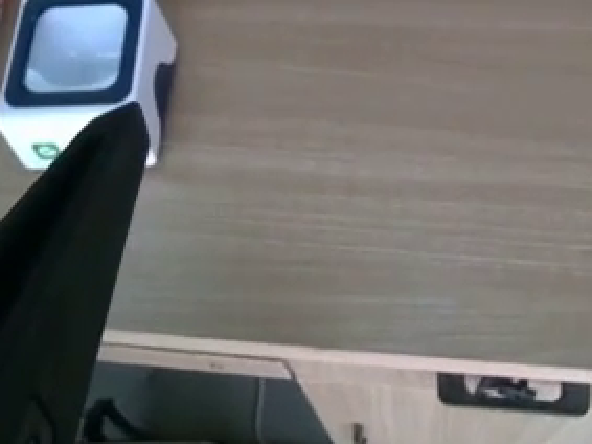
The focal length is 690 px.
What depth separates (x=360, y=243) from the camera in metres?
0.440

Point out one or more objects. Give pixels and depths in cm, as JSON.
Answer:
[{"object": "scanner", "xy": [80, 65], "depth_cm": 45.0}]

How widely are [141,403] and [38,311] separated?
1.091 metres

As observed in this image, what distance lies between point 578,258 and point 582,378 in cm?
7.2

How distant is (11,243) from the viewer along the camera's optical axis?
8.9 centimetres

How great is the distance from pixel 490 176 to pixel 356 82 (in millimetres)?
120

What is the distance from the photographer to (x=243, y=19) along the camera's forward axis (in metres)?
0.530

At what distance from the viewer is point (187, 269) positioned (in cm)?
44.5

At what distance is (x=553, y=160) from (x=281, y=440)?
74.3 centimetres

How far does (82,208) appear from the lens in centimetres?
9.7

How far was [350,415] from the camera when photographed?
666mm

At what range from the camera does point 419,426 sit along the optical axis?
68.3 cm

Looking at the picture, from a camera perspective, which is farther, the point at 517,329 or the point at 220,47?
the point at 220,47

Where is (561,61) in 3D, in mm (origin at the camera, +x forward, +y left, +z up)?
(481, -197, 118)

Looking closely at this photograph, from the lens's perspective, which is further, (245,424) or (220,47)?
(245,424)

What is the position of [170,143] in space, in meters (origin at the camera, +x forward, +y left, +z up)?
(0.487, 0.086, 0.056)

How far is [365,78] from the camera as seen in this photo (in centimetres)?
49.4
